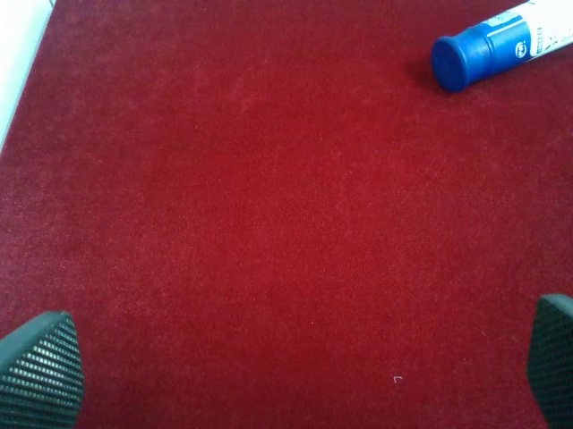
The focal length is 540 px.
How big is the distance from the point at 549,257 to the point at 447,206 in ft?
0.259

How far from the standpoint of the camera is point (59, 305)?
38.9cm

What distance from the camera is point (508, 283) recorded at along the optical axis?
1.260 feet

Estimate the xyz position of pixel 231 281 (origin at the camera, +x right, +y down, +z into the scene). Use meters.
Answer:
(-0.042, 0.048, 0.393)

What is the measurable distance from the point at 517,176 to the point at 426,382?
185 millimetres

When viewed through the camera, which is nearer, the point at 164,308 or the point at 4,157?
the point at 164,308

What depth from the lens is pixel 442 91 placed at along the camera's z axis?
485 mm

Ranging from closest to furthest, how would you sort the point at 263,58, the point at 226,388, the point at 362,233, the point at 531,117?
the point at 226,388, the point at 362,233, the point at 531,117, the point at 263,58

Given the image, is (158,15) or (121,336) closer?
(121,336)

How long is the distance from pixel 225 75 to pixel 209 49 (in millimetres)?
39

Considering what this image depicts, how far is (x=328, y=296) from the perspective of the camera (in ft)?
1.260

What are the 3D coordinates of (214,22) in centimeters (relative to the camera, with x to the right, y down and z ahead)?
(-7.5, -19.3, 54.9)

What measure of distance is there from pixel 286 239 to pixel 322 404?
0.401 feet

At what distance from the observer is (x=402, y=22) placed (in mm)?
536

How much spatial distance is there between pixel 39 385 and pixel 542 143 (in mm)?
439

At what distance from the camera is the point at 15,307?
39.0 cm

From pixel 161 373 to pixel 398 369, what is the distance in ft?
0.507

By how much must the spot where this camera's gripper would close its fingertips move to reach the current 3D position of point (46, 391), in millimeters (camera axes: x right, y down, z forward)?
(-50, 5, -16)

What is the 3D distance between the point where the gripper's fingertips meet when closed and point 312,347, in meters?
0.253

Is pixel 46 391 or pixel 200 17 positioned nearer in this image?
pixel 46 391

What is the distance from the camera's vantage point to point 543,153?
44.4 centimetres

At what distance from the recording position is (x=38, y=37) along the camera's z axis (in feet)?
1.810

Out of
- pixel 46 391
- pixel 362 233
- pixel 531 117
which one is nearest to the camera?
pixel 46 391

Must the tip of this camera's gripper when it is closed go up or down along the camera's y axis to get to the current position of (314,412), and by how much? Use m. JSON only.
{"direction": "down", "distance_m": 0.095}

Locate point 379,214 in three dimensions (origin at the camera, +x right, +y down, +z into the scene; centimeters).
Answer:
(6.9, -0.1, 41.9)

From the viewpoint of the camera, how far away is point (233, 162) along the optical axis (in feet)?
1.485

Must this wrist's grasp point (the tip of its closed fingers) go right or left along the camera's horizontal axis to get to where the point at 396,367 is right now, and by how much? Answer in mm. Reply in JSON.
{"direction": "right", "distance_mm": 65}
